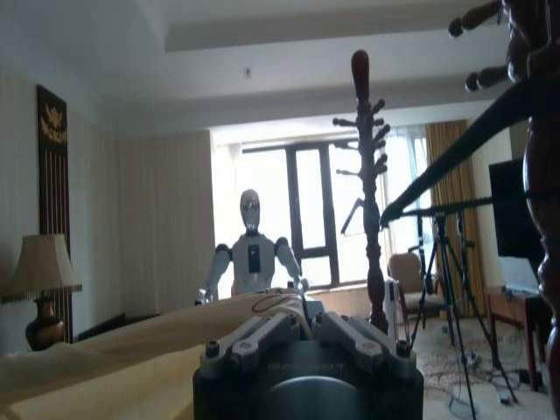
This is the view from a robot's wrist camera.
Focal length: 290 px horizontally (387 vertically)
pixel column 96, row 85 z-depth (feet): 9.5
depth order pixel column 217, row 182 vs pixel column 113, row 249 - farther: pixel column 217, row 182
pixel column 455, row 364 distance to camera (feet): 9.2
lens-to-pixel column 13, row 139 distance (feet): 6.8
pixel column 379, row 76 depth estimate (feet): 11.1
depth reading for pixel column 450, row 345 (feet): 10.8
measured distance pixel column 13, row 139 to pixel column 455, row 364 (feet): 13.3
